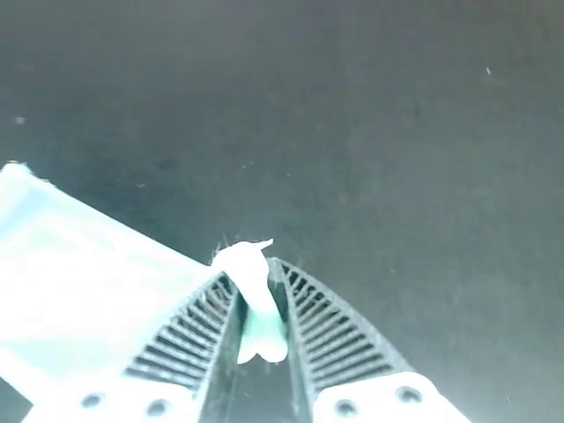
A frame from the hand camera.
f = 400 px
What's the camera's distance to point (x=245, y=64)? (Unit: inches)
15.8in

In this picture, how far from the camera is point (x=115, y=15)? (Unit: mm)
422mm

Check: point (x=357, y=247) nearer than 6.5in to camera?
Nope

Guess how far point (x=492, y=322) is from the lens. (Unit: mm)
321mm

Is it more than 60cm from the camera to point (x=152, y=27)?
Nope

